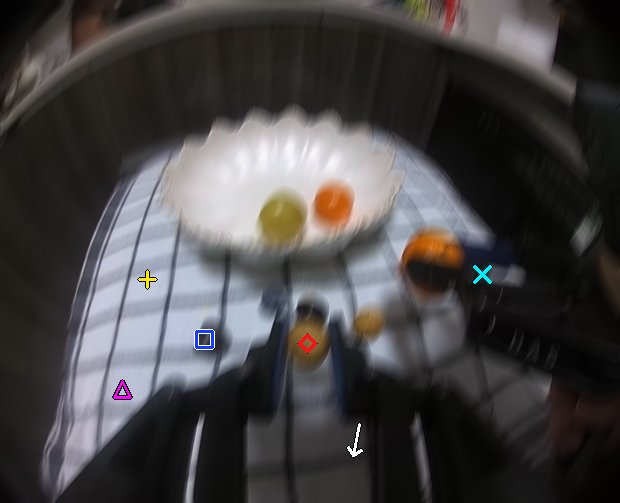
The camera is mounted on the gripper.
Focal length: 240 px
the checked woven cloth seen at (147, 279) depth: 22.0cm.
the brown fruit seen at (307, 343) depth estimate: 10.7cm.
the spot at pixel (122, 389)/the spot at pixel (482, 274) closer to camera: The spot at pixel (482, 274).
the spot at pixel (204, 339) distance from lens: 17.1cm.
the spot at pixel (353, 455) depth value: 13.6cm.
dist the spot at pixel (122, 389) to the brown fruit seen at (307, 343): 19.3cm.
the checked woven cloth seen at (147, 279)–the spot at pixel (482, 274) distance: 29.1cm.
